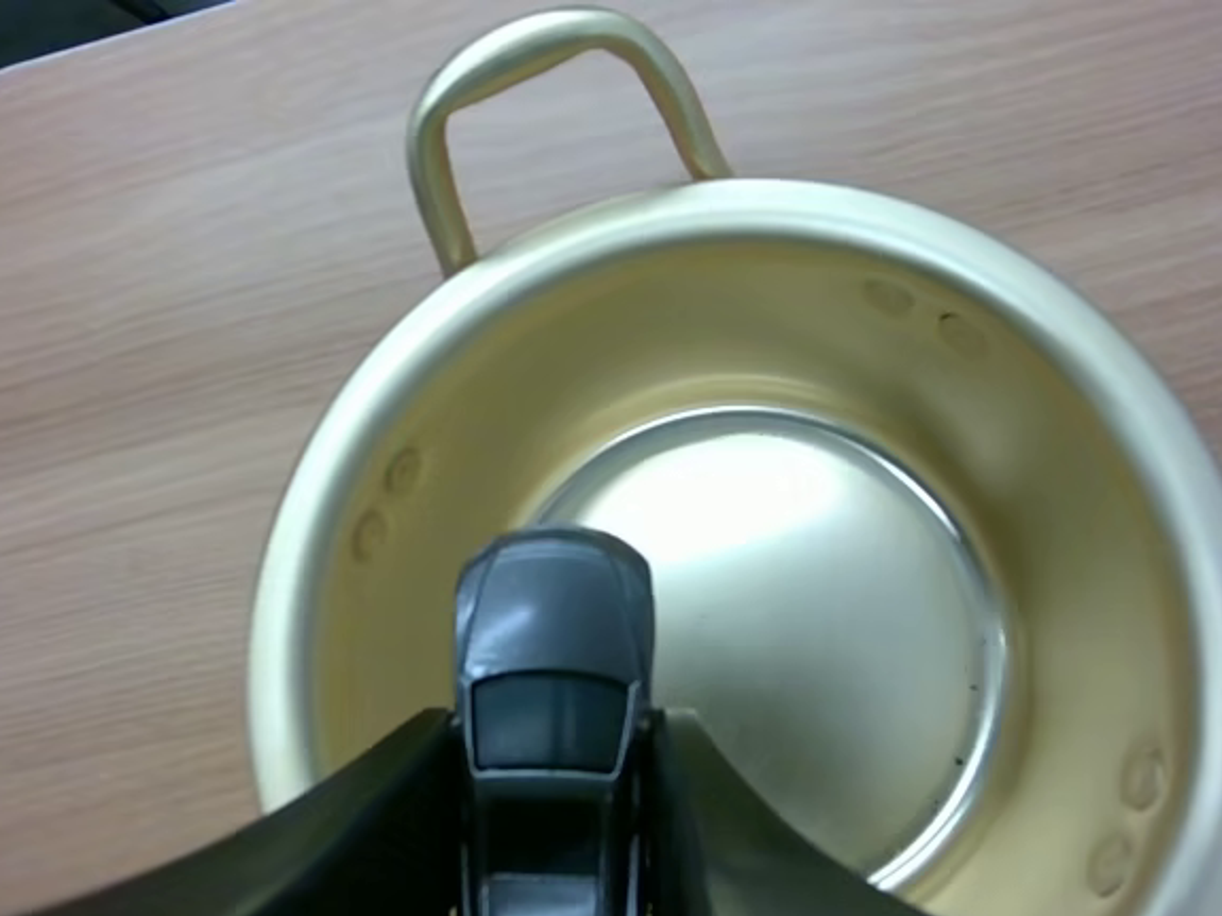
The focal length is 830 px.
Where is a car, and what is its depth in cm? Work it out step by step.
Location: (553, 702)
Edges: (466, 770), (638, 770)
Size in the image = 638 − 466 = 172 px
Actual size ≈ 2.2 cm
Depth = focal length × actual size ÷ size in the image = 830 × 2.2 ÷ 172 = 10.6 cm
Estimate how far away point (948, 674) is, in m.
0.191
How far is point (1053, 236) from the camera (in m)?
0.212
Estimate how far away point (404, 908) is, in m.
0.091
